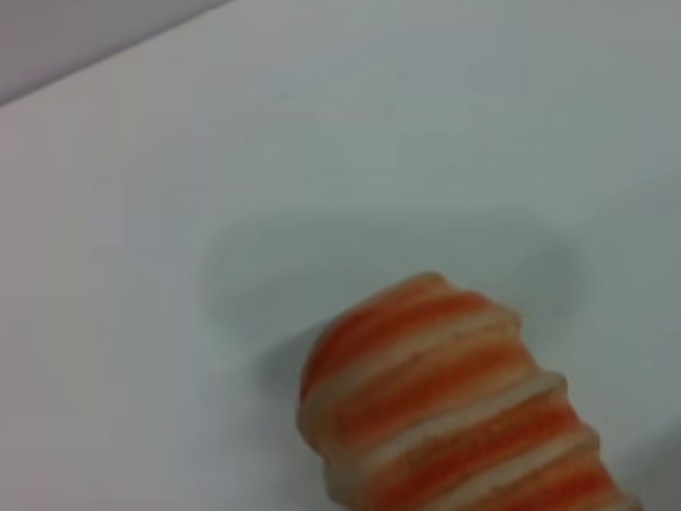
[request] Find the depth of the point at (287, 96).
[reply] 31.1 cm
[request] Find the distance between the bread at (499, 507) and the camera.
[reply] 20.9 cm
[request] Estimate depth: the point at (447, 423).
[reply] 21.9 cm
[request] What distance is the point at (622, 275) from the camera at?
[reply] 27.4 cm
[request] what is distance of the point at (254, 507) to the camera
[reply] 26.0 cm
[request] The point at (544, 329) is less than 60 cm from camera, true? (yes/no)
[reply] yes
